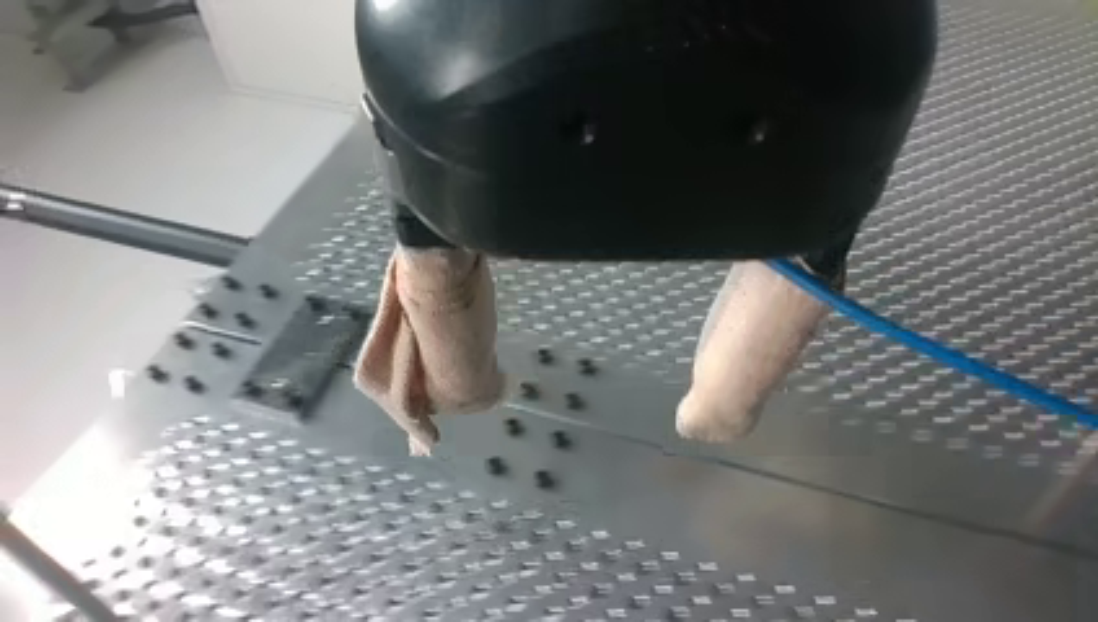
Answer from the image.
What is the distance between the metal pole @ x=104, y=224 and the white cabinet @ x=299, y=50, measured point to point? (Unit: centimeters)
129.3 centimetres

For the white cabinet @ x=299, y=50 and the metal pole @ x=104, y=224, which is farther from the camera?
the white cabinet

